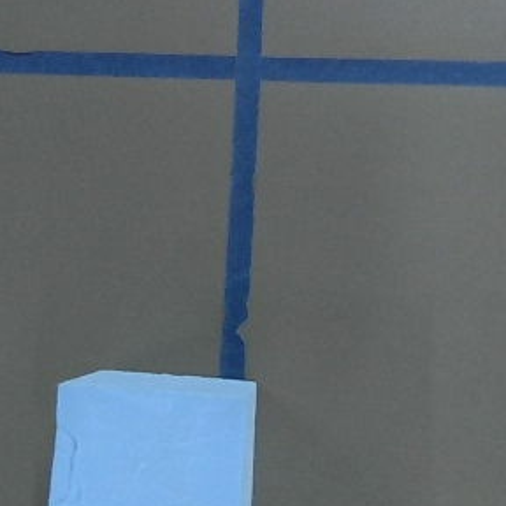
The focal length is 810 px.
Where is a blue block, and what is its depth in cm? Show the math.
Location: (153, 450)
Edge pixels: (52, 478), (250, 496)
Size in the image = sqrt((250 - 52)**2 + (496 - 478)**2) = 199 px
Real size ~ 6.0 cm
Depth = focal length * real size / size in the image = 810 * 6.0 / 199 = 24.4 cm
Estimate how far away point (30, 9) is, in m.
0.337
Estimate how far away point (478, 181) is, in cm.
30.9
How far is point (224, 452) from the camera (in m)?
0.244
